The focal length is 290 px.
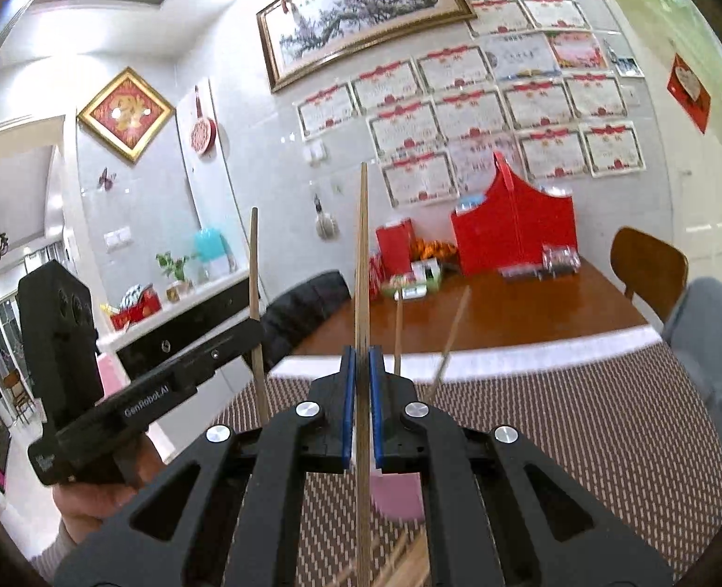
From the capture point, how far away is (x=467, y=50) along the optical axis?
2.397ft

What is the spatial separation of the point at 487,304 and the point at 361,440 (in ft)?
2.10

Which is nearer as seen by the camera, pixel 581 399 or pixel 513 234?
pixel 581 399

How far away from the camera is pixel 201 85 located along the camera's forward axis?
1153 mm

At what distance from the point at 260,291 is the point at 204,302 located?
1.235 feet

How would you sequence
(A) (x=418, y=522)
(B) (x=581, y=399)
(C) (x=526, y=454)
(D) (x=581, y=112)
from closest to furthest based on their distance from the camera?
(C) (x=526, y=454) → (A) (x=418, y=522) → (B) (x=581, y=399) → (D) (x=581, y=112)

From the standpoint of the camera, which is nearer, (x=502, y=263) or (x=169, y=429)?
(x=502, y=263)

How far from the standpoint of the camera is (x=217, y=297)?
1.28 metres

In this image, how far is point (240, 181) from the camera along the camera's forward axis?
134.2 centimetres

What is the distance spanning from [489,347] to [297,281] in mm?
1100

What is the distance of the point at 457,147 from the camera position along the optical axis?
91.7cm

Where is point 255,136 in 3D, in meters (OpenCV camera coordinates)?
(-0.525, -0.768, 1.206)

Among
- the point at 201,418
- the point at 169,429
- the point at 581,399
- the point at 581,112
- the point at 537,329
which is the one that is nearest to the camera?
the point at 581,399

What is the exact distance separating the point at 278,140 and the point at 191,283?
2.556 feet

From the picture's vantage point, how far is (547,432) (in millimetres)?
276

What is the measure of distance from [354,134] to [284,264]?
726 millimetres

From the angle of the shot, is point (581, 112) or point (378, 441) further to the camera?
point (581, 112)

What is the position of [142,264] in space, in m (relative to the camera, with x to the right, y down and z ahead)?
(-1.126, -0.136, 1.167)

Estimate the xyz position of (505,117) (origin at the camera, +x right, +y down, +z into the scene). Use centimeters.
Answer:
(52.0, -62.4, 79.8)

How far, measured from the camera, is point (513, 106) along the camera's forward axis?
767 mm

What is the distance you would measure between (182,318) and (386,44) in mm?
1442

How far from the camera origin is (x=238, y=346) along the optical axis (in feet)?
0.53

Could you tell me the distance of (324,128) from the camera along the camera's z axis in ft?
3.52
